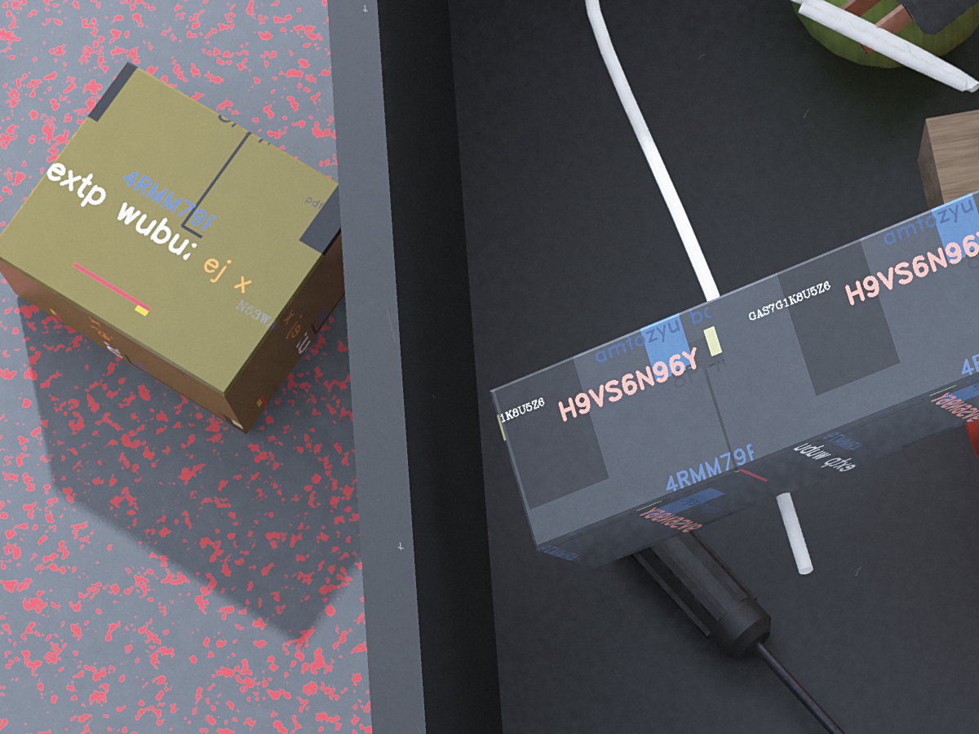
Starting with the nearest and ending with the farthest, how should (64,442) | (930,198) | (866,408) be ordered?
(866,408) < (930,198) < (64,442)

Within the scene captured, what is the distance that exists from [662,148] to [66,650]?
0.738 feet

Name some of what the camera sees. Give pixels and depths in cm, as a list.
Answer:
- screwdriver (719,606): 98.2 cm

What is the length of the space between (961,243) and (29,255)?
308 mm

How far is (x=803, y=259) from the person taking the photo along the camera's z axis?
1032mm

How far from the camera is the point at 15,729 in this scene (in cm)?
101.6

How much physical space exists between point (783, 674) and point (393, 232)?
19.0cm

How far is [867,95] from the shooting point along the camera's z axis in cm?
104.8

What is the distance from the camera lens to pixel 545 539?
0.868 metres

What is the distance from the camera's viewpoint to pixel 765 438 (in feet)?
2.787

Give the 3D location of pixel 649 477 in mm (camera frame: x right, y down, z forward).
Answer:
(38, 26, 860)

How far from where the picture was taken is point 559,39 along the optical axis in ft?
3.499

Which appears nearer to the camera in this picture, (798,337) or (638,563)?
(798,337)

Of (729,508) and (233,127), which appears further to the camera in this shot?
(233,127)

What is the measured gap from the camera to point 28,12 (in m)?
1.096

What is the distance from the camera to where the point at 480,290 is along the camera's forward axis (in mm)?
1042

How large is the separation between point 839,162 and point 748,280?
0.044 metres

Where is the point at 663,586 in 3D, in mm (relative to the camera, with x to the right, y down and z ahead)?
(48, 61, 992)
